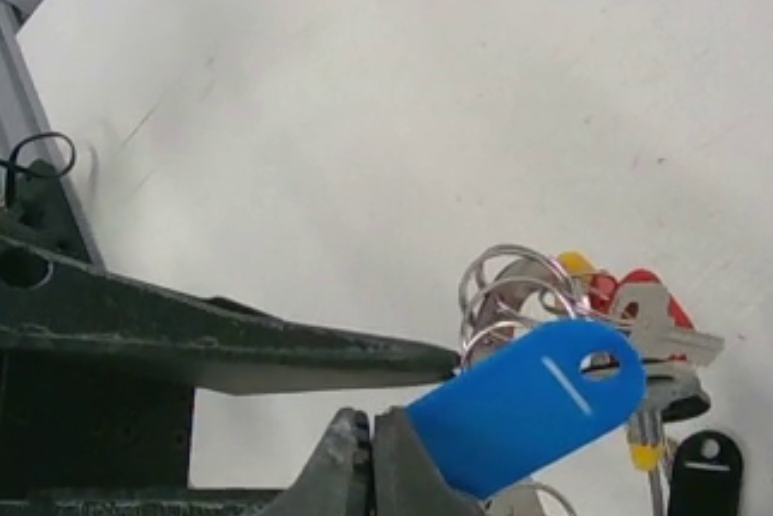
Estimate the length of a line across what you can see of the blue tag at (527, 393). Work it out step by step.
Real size ~ 1.8 cm
Edge pixels: (503, 349), (561, 454)
Apparent size = sqrt((561 - 503)**2 + (454 - 349)**2) = 120 px
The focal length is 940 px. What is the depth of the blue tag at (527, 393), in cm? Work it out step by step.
Distance from the camera = focal length * real size / apparent size = 940 * 1.8 / 120 = 14.1 cm
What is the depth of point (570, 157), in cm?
37.5
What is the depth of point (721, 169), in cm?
33.5
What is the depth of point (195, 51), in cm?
55.7
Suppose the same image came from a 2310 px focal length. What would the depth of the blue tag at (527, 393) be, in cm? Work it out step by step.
Distance from the camera = focal length * real size / apparent size = 2310 * 1.8 / 120 = 34.6 cm
